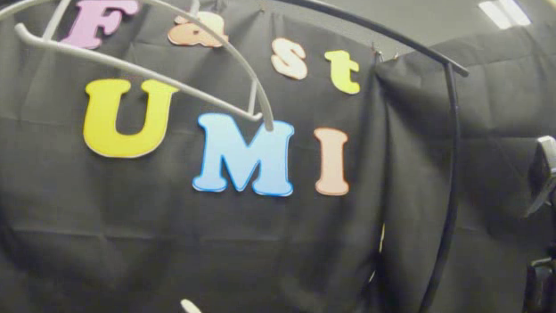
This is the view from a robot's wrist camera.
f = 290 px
depth from camera for the point at 348,230
(Unit: millimetres)
1086mm

Guess how far the point at 271,210 is from the lens. (Unit: millimetres)
962mm

The point at 380,262 vs the point at 208,210, which is nearer the lens?
the point at 208,210

Find the distance between the point at 98,107 and the camera. (Unit: millimetres)
790mm

the depth at the point at 11,101? (Unit: millimetres)
633mm

Tell me if the point at 304,266 is nearer to the camera than 630mm. True or false?
false

For the log: distance between the point at 11,101 and the point at 208,210? (Unit: millimetres)
826mm

